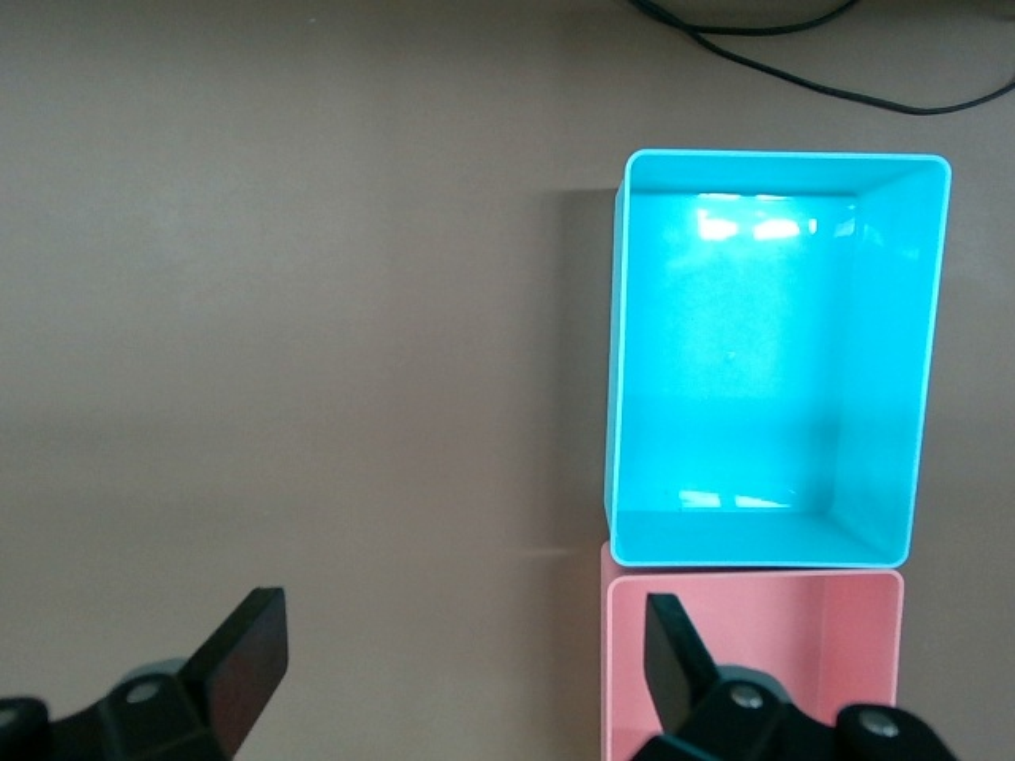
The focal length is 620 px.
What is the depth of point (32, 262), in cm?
55.1
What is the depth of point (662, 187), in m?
0.531
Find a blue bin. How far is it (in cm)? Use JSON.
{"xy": [777, 276], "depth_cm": 55.4}
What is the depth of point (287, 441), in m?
0.574
